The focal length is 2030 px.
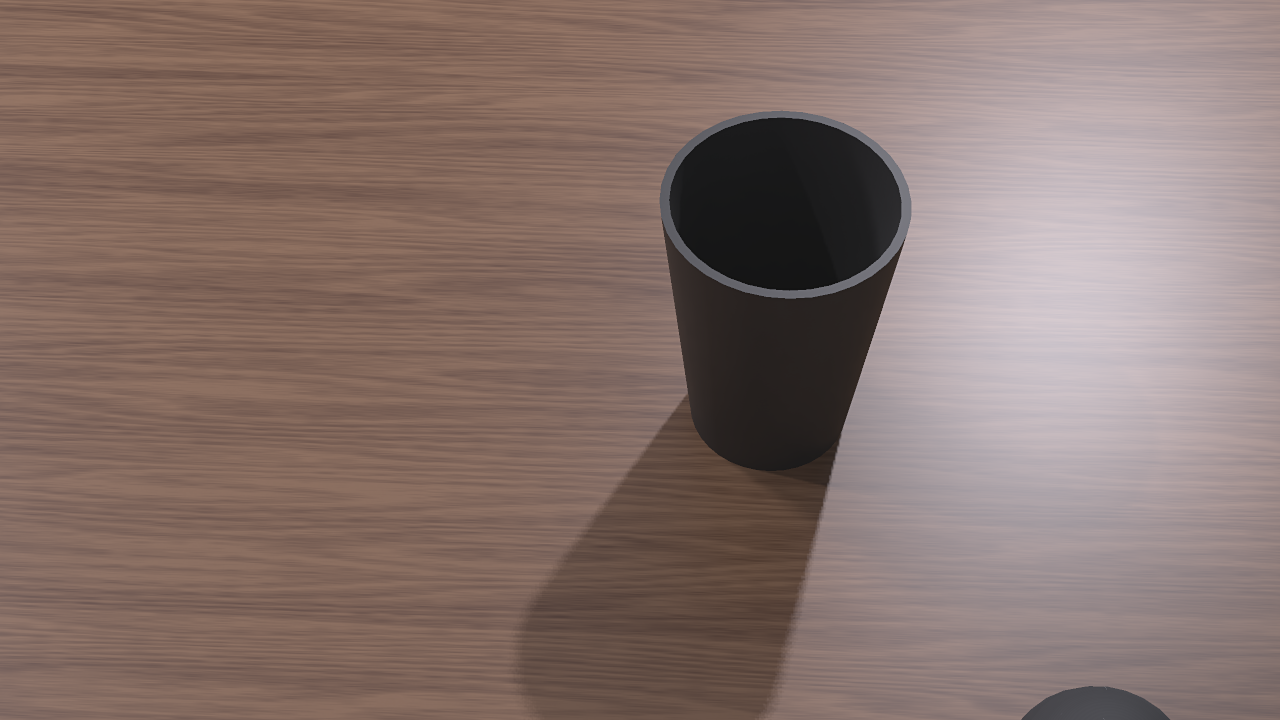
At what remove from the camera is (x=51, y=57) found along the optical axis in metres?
0.812

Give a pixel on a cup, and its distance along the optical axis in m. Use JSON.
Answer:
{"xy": [787, 236], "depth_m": 0.680}

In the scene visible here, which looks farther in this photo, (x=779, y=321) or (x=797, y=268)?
(x=797, y=268)

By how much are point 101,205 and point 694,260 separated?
27.0cm

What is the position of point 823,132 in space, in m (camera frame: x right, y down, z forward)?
(0.058, -0.072, 0.644)

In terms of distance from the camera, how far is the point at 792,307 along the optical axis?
60.2 centimetres

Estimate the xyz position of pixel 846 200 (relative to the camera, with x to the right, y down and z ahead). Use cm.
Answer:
(6.7, -5.2, 65.7)

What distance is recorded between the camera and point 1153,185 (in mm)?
770

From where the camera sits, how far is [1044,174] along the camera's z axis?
0.773 metres

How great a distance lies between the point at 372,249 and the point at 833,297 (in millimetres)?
217

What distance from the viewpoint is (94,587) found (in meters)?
0.662

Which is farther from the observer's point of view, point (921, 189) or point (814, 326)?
point (921, 189)

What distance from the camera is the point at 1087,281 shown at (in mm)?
741

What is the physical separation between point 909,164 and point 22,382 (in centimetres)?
33.6

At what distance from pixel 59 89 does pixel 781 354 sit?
341 mm

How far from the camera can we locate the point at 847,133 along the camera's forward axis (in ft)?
2.098

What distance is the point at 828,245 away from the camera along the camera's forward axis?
67.5 centimetres

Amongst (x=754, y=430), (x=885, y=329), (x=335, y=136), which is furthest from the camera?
(x=335, y=136)
